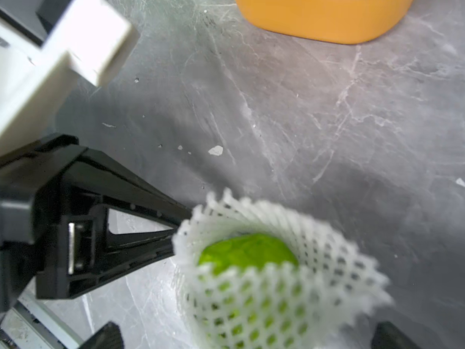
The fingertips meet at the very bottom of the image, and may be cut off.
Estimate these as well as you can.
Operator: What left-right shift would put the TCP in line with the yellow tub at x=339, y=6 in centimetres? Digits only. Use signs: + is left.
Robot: -6.1
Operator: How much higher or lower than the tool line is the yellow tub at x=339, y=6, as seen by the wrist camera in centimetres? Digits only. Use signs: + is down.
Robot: -11.4
